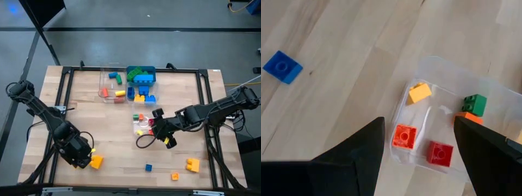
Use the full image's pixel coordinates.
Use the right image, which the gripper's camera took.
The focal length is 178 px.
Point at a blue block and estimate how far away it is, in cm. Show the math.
Position in the image: (282, 66)
Edges: (276, 77), (289, 57)
Apparent size = sqrt((289 - 276)^2 + (77 - 57)^2) = 24 px
Physical size ≈ 3.2 cm
Depth = focal length * physical size / apparent size = 178 * 3.2 / 24 = 23.7 cm
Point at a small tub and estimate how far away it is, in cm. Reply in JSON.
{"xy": [512, 109], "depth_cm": 32.8}
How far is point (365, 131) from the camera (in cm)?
8.2
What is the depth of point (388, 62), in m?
0.293
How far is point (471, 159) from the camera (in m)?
0.086
